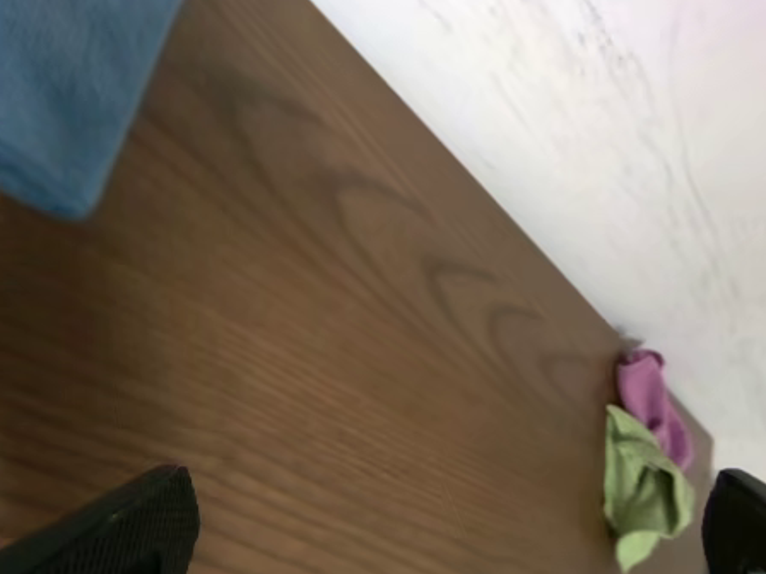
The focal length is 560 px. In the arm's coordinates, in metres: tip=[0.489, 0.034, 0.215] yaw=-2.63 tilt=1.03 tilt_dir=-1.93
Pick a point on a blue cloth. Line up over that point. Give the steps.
Blue cloth: at (21, 62)
Spot straight below the gripper: (23, 419)
Error right in the image ≈ -0.035 m
Error up in the image ≈ 0.109 m
Image right, in the arm's axes = (cos(yaw), sin(yaw)) = (cos(-2.63), sin(-2.63)) = (-0.872, -0.490)
Image up, in the arm's axes = (-sin(yaw), cos(yaw)) = (0.490, -0.872)
Move = error right · image right + error up · image up = -0.035 · (-0.872, -0.490) + 0.109 · (0.490, -0.872) = (0.084, -0.078) m
New position = tip + move = (0.489, 0.034) + (0.084, -0.078) = (0.573, -0.044) m
Length of the move = √(0.084² + (-0.078)²) = 0.115 m
Already lined up (within 0.02 m)? 0.115 ≥ 0.02, so no
